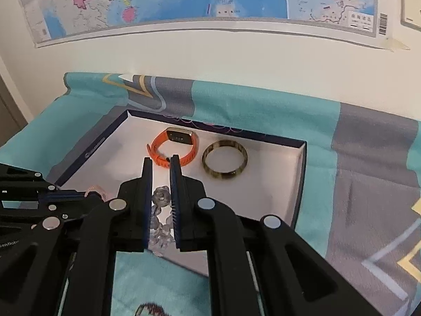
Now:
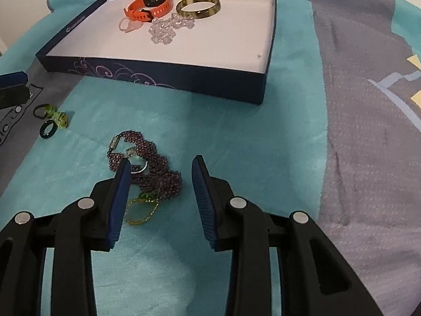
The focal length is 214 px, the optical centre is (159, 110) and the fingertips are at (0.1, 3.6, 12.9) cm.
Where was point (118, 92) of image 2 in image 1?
[142, 262]
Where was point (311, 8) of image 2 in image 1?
[335, 167]
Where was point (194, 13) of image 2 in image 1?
[220, 173]
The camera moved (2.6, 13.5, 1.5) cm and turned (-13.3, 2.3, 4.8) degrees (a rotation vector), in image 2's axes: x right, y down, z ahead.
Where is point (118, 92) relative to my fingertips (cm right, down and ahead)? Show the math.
Match in image 1: (142, 262)
Lens distortion: too large to triangulate
Depth: about 20.7 cm
Right of the camera = (x - centre x) * depth / focal length = (118 - 159) * 20.7 / 214 = -4.0 cm
Down from the camera = (y - centre y) * depth / focal length = (92 - 110) * 20.7 / 214 = -1.7 cm
From the fingertips = (right, down, depth) - fingertips = (-4.0, -1.7, 20.7) - (0.1, 3.6, 12.9) = (-4.1, -5.3, 7.8) cm
Between the fingers? no
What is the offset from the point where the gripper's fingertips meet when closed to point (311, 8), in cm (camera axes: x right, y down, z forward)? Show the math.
Match in image 1: (335, 167)
Lens distortion: too large to triangulate
Depth: about 20.1 cm
Right of the camera: about 19.5 cm
Down from the camera: about -13.1 cm
From the fingertips = (right, down, depth) - fingertips = (19.5, -13.1, 20.1) - (0.1, 3.6, 12.9) = (19.4, -16.7, 7.2) cm
Between the fingers? no
